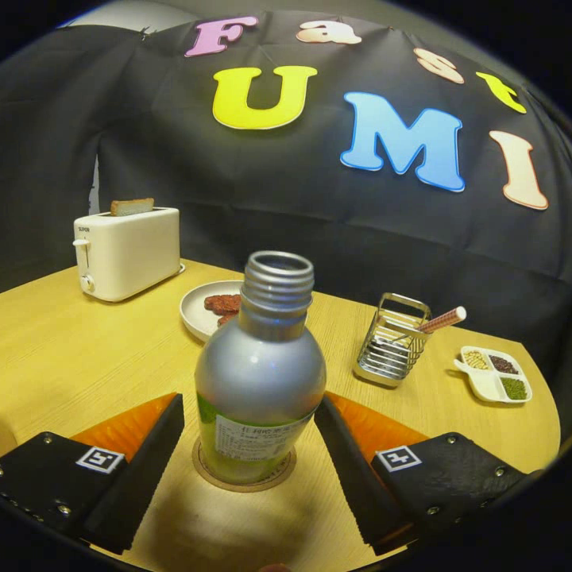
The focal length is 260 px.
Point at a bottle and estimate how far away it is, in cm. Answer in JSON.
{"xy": [259, 373], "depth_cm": 9.4}
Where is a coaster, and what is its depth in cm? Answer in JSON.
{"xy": [241, 481], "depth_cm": 15.2}
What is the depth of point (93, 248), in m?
0.39
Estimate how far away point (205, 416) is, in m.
0.11
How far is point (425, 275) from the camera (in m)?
0.52
